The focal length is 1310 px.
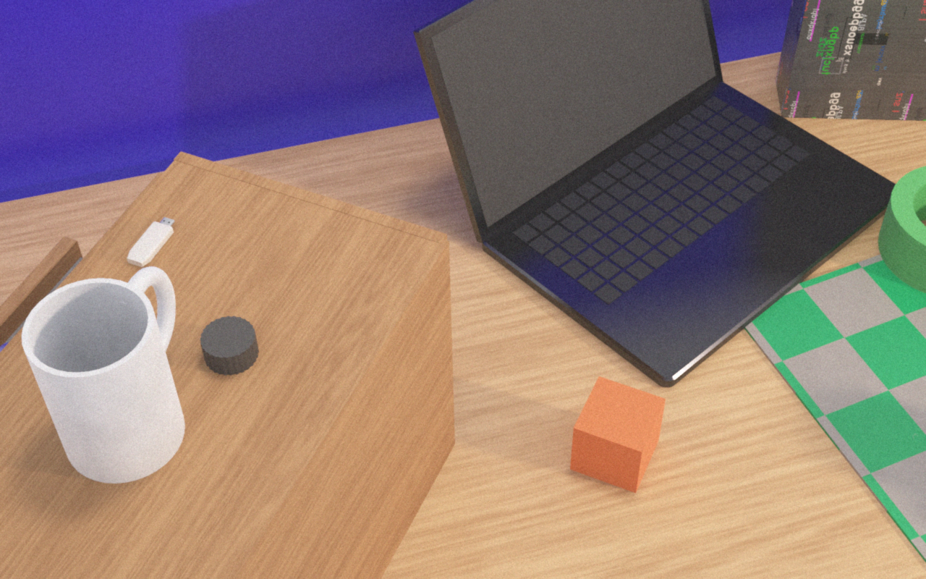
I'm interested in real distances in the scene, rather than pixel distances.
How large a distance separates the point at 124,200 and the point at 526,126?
36.3 cm

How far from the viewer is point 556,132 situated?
3.688 feet

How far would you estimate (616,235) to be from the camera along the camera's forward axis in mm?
1104

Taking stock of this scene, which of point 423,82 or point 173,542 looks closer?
point 173,542

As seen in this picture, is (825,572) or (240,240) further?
(825,572)

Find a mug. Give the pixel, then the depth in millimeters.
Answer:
(120, 398), 651 millimeters

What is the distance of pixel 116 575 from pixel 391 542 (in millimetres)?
271

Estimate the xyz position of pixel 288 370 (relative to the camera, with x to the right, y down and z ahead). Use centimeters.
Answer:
(-10.0, 4.6, 74.9)

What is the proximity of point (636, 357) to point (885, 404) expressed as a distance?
7.48 inches

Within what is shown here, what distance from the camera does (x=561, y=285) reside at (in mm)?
1068

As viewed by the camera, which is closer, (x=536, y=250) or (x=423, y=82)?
(x=536, y=250)

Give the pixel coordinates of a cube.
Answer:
(616,433)

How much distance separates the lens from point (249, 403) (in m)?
0.733

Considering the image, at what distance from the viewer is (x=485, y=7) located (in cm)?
104.1

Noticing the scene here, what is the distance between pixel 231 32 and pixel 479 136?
0.249 meters

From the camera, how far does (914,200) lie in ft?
3.587

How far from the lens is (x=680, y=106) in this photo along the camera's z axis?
1215 mm

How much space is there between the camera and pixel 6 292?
3.567 feet

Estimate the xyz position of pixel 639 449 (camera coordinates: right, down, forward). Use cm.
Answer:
(12.3, 11.1, 91.0)
